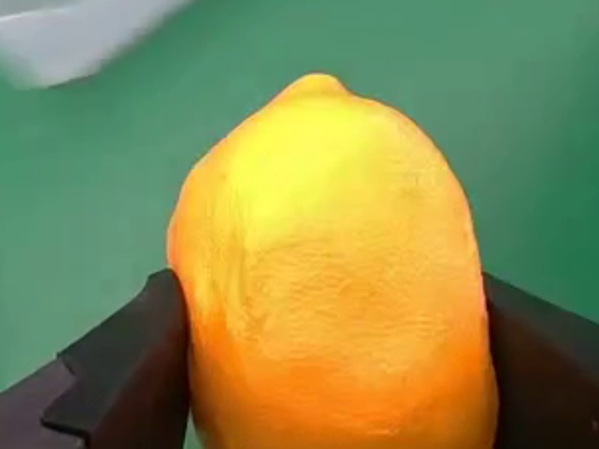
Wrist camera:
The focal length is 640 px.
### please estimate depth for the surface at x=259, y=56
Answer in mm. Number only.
314

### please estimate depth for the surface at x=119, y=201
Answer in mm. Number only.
297

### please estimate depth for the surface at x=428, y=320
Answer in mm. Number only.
85

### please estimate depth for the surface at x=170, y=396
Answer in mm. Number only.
87

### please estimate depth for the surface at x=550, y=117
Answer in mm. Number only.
319

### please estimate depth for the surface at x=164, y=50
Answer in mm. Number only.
312

